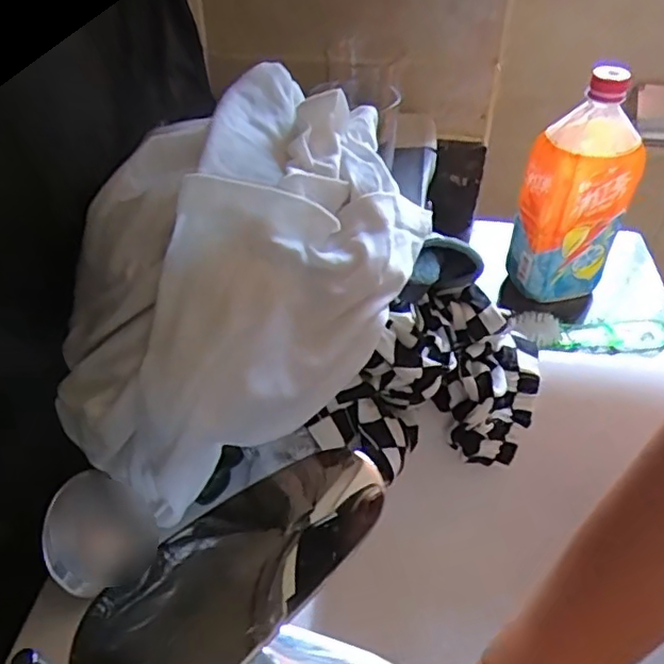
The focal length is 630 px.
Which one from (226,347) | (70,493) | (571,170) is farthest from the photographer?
(571,170)

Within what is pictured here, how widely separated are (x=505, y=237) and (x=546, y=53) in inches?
17.18

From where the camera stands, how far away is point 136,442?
297 millimetres

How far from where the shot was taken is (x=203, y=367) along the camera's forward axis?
28.1 cm

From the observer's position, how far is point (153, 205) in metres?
0.305

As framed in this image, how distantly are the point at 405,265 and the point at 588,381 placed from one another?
0.585ft

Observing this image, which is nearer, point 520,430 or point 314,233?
point 314,233

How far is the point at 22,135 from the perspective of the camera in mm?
287

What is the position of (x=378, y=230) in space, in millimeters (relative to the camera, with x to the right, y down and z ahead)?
(24, -53, 328)

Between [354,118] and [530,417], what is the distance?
22.5 centimetres

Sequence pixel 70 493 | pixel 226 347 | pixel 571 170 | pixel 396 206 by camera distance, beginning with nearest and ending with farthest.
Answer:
pixel 226 347 → pixel 70 493 → pixel 396 206 → pixel 571 170

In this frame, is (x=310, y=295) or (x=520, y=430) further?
(x=520, y=430)

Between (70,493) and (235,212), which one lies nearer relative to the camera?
(235,212)

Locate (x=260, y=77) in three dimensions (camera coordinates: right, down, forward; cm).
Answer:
(-4.3, -15.3, 37.8)

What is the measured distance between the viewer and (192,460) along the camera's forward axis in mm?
296

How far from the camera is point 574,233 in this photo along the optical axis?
0.595 meters

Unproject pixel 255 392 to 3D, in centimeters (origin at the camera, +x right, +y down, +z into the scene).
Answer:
(-3.5, 2.8, 29.1)

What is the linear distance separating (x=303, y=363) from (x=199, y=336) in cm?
5.2

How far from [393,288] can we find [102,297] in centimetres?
14.5

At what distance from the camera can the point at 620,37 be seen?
1.044 metres

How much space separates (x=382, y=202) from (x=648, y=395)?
9.33 inches

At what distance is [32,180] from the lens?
29.6 cm

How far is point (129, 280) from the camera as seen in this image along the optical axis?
0.951ft
